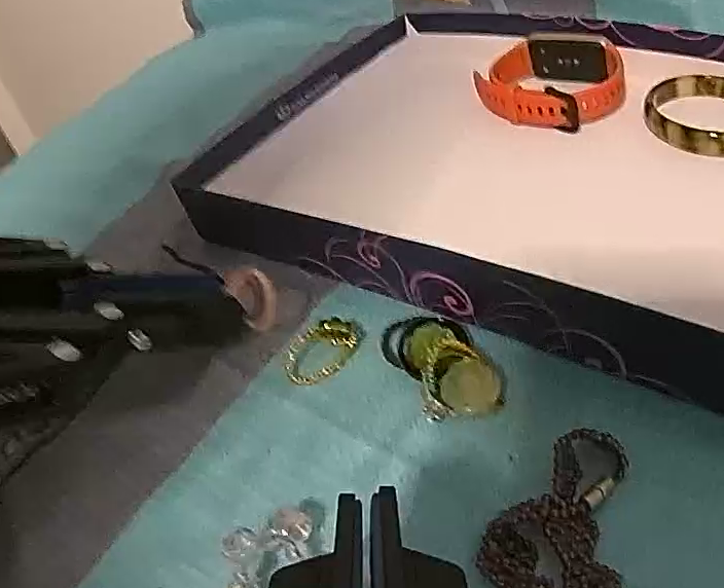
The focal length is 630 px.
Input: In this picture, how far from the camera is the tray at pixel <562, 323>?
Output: about 0.166 metres
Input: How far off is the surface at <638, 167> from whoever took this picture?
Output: about 0.231 metres
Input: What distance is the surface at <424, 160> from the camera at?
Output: about 0.275 metres
